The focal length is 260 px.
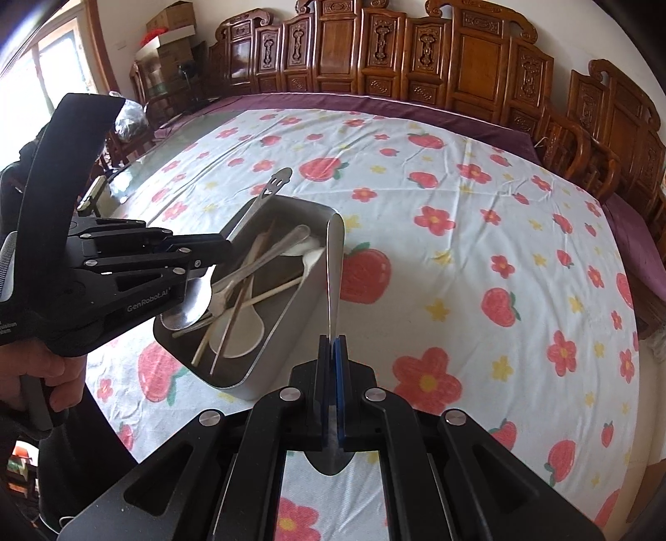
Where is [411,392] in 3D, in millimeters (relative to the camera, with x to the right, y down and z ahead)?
(71, 99, 205)

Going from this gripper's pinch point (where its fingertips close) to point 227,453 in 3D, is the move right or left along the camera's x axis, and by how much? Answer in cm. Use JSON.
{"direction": "left", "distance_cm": 3.2}

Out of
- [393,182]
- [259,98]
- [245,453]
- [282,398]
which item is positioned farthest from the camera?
[259,98]

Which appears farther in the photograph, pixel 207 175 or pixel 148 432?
pixel 207 175

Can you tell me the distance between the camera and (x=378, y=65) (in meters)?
0.890

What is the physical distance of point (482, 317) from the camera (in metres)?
0.237

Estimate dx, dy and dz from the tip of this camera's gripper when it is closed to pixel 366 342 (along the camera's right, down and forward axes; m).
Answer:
(0.031, 0.021, 0.107)

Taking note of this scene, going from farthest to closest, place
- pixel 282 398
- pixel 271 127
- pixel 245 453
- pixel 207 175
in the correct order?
pixel 271 127, pixel 207 175, pixel 282 398, pixel 245 453

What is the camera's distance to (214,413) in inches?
2.61

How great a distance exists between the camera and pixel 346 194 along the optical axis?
362 millimetres

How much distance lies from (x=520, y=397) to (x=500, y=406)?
2.7cm

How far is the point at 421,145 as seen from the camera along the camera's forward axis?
0.446m

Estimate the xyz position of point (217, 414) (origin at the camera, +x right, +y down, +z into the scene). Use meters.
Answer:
(-0.035, 0.041, 0.066)

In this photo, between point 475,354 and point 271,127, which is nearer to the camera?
point 475,354

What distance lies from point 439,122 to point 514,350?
90.7 cm

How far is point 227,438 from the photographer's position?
62 millimetres

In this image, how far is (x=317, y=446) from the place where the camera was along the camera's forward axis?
0.215ft

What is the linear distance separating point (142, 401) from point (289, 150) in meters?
0.491

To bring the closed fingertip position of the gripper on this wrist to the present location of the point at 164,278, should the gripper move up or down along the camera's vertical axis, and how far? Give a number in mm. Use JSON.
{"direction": "up", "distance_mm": 38}

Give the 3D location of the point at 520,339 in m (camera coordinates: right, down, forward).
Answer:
(0.203, 0.063, 0.217)

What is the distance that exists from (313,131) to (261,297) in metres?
0.440

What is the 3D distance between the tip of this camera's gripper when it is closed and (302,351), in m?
0.114

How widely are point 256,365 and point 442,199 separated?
334mm

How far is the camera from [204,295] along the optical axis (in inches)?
6.45

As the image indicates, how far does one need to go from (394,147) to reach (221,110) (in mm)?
1239

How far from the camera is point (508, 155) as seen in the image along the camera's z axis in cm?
43.6

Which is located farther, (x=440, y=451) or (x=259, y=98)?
(x=259, y=98)
